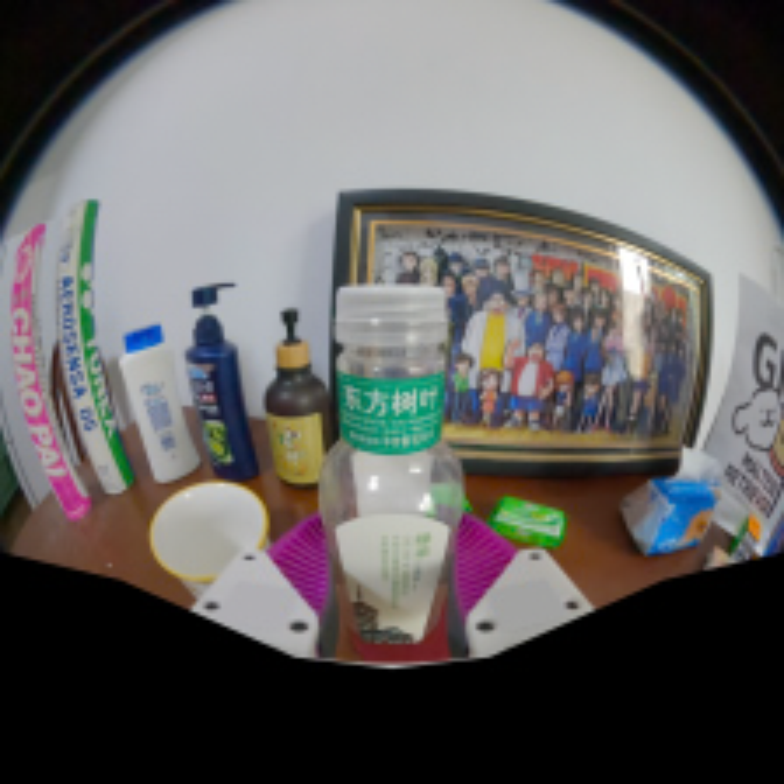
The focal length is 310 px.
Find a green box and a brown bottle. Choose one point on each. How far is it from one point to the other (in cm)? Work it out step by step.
Green box: pixel (526, 519), depth ≈ 26.9 cm
Brown bottle: pixel (299, 414), depth ≈ 29.5 cm
Gap in the image plane ≈ 25.3 cm
Depth gap = 29.5 − 26.9 = 2.6 cm
Straight-line distance = √(gap in the image plane² + depth gap²) = √(25.3² + 2.6²) = 25.4 cm
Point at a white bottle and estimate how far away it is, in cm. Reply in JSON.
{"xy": [159, 404], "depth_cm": 28.4}
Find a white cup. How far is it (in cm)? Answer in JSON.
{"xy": [208, 530], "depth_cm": 19.3}
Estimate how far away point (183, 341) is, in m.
0.461
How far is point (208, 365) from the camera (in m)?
0.276
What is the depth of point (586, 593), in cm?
19.0
